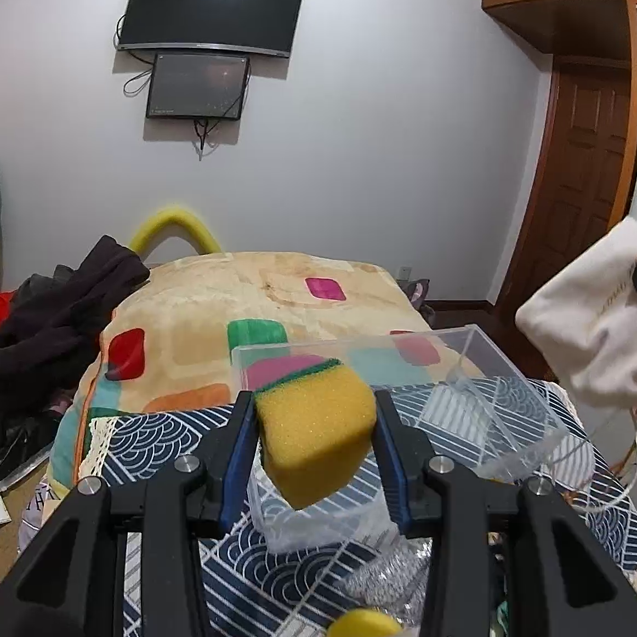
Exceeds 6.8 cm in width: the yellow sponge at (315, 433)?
nope
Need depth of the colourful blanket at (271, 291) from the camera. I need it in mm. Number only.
721
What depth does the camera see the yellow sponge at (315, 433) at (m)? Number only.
0.101
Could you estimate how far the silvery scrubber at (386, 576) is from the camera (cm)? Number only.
16.7
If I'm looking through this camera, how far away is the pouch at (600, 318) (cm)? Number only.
13.0
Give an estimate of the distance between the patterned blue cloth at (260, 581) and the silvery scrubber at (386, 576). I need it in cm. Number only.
8.6
